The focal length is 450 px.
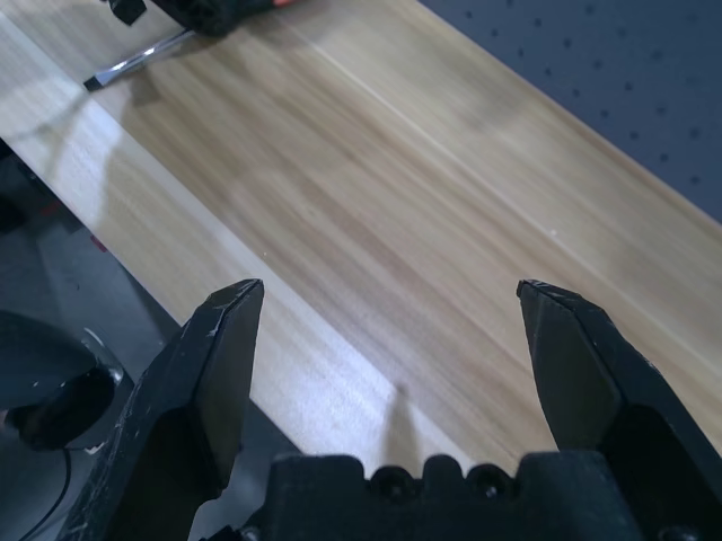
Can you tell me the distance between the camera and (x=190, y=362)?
85 millimetres

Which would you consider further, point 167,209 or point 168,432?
point 167,209

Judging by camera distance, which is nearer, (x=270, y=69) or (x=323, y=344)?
(x=323, y=344)

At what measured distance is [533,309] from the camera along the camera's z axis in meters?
0.116

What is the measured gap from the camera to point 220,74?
287 mm

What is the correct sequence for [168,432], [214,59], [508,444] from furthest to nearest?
1. [214,59]
2. [508,444]
3. [168,432]

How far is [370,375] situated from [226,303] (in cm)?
12.7

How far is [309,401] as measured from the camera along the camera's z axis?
8.20 inches

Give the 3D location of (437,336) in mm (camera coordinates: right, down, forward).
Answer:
(41, 35, 230)

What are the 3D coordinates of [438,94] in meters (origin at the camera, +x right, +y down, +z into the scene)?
(0.055, -0.117, 0.301)

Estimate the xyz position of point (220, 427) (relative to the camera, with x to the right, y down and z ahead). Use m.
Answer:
(-0.027, 0.031, 0.088)

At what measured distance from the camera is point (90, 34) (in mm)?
288

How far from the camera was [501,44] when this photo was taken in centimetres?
31.2

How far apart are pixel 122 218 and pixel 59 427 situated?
285 mm

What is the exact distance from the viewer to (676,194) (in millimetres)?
288

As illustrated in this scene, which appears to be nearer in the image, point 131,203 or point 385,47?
point 131,203

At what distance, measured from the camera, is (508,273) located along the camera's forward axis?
9.86 inches

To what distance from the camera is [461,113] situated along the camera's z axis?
296 mm

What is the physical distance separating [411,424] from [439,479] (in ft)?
0.518

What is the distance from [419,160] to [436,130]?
28 millimetres

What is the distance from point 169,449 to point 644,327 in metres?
0.256

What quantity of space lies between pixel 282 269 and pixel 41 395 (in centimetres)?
27.9

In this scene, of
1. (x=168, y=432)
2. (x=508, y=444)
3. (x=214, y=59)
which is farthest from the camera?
(x=214, y=59)
